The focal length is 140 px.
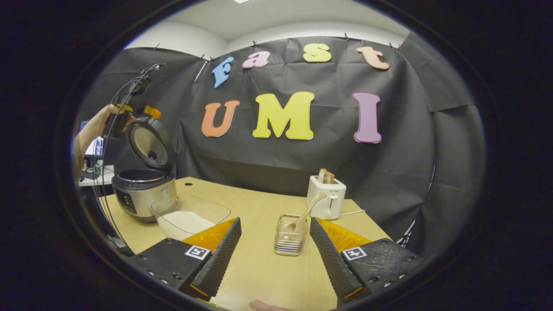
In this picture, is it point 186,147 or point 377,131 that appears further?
point 186,147

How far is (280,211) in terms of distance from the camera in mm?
592

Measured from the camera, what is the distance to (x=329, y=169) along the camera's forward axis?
699 millimetres

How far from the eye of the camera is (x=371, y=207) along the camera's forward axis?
0.629m

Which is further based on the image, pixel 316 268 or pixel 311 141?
pixel 311 141

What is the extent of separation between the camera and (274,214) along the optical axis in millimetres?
566

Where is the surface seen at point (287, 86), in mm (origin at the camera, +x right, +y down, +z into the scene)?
(78, -568, 733)

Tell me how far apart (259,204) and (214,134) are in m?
0.642

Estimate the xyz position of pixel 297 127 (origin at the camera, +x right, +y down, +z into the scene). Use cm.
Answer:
(12.4, -25.0, 72.6)

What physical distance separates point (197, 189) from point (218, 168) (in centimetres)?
23.2

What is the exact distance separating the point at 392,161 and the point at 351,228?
471 millimetres

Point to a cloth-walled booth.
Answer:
[414, 129]

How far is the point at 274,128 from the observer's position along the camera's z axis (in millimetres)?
775

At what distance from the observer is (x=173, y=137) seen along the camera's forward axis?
3.107 feet

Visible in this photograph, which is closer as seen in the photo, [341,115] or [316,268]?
[316,268]

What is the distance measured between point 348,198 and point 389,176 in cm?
28.4

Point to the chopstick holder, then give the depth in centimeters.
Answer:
(290, 235), 30.0 centimeters

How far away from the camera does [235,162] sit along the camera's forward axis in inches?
34.21

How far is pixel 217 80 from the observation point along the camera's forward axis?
0.918 m
